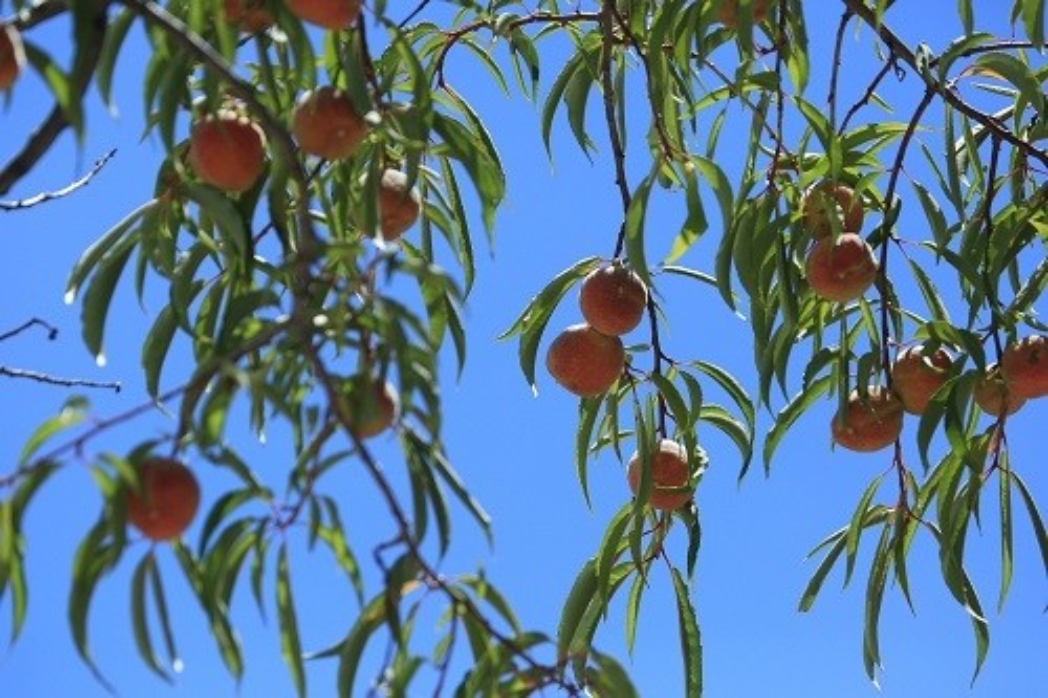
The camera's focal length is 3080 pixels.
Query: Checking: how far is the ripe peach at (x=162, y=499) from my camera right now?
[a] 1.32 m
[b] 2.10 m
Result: b
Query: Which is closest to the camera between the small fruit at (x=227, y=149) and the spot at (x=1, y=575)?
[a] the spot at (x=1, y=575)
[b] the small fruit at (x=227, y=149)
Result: a
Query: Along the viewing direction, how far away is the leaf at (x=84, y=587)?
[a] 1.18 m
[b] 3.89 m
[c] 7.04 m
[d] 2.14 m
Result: d
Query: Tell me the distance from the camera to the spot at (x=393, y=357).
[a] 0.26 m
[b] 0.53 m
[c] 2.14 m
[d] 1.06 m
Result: c
